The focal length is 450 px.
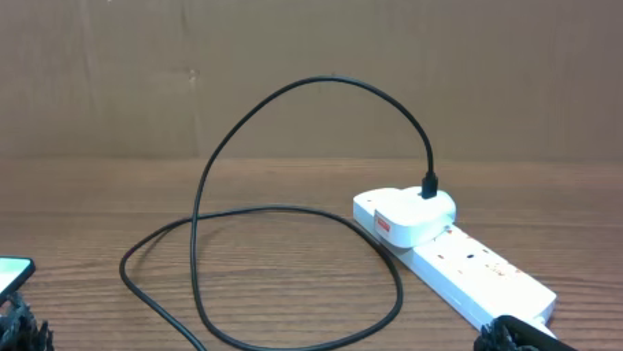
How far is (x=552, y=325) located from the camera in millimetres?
351

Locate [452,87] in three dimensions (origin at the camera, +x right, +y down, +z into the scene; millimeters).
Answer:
(181, -114, 592)

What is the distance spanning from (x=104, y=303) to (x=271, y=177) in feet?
0.885

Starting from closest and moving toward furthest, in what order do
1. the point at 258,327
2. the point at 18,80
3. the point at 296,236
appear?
the point at 258,327
the point at 296,236
the point at 18,80

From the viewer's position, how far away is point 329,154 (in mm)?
636

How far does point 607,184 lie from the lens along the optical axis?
563 mm

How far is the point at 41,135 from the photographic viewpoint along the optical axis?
2.077ft

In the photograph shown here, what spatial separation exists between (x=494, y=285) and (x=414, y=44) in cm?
33.3

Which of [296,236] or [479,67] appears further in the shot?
[479,67]

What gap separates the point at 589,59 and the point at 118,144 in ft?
2.094

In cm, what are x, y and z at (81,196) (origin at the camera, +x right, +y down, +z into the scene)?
(-28.6, 2.7, 52.8)

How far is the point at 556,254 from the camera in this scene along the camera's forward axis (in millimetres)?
434

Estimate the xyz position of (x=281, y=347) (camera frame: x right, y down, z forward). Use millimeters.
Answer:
(-23, 126, 325)

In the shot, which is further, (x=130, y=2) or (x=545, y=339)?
(x=130, y=2)

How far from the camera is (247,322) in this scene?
346 millimetres

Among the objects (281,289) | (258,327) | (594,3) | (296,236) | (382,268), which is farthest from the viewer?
(594,3)

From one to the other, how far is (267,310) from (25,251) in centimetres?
26.3

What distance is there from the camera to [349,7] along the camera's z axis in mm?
553

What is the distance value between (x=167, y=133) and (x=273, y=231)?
0.859 ft

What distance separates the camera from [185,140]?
0.632 metres

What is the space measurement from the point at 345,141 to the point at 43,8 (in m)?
0.445

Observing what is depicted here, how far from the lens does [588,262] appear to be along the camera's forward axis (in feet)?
1.384

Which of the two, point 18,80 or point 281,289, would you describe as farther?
point 18,80
